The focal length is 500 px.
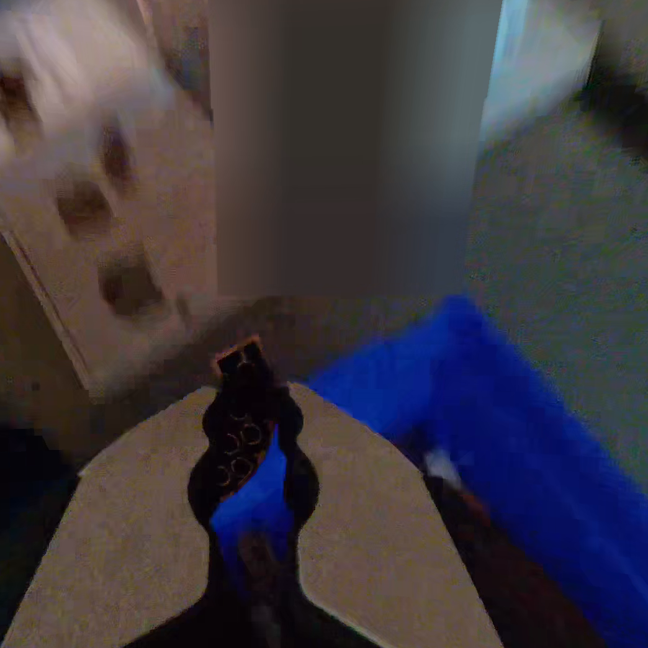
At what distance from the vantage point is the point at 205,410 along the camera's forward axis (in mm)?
108

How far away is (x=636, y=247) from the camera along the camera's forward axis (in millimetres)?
326

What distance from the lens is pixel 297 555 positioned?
0.07m

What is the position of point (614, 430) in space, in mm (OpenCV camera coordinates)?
(147, 60, 275)

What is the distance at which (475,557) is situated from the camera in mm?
75

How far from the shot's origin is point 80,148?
1.358 feet

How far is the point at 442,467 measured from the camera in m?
0.25

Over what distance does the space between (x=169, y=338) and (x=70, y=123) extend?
0.739ft

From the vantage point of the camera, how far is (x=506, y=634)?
0.06 m

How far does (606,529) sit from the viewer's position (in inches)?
6.79

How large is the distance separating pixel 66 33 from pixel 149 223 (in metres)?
0.23

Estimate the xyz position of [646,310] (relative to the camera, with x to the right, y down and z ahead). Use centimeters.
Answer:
(17.2, -0.1, 30.7)

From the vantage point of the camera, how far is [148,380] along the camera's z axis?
0.31m

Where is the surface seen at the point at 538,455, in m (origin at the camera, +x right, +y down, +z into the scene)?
(0.077, 0.052, 0.190)
